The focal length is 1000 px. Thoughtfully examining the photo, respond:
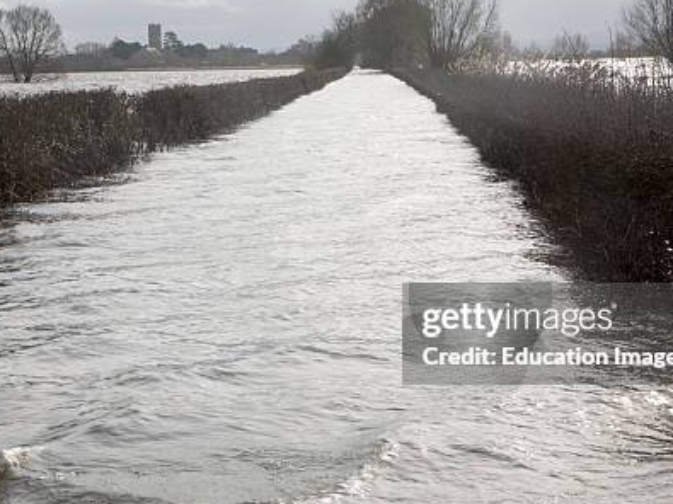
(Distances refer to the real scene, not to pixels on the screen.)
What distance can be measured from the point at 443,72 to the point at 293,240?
48661mm

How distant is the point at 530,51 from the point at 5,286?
777 inches

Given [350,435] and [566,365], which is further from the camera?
[566,365]

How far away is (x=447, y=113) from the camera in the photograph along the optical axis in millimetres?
38257

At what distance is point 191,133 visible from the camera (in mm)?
31665

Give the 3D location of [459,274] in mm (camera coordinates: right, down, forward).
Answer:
(1260, 235, 10382)

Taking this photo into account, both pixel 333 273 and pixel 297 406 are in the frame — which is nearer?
pixel 297 406

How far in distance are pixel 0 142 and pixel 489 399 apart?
11.7 metres

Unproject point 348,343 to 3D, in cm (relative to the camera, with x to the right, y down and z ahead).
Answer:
(9, 72, 801)

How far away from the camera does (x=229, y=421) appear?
6.28 m

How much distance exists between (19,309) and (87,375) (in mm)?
2280

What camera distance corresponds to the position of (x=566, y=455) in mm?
5682

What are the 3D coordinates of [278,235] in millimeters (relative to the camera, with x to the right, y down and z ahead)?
(-759, -213, 13133)

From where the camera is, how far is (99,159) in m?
21.6

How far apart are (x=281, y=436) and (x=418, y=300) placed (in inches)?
141

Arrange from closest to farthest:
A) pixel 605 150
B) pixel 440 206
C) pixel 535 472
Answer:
pixel 535 472 → pixel 605 150 → pixel 440 206

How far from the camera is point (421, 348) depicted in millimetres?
7852

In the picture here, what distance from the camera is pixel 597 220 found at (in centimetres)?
1010

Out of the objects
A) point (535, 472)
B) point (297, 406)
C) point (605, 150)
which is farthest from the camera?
point (605, 150)

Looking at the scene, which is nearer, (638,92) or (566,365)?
(566,365)

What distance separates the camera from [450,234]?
511 inches

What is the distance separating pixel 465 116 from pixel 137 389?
23.3 metres

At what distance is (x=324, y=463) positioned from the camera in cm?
560
